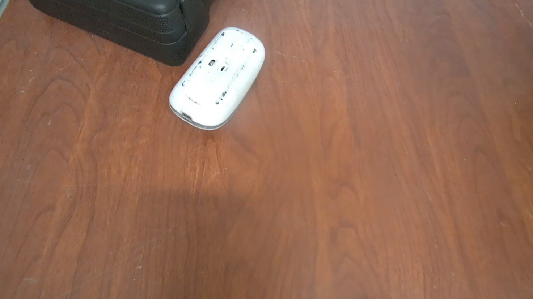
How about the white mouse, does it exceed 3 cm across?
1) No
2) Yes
2
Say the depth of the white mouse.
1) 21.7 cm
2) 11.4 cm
1
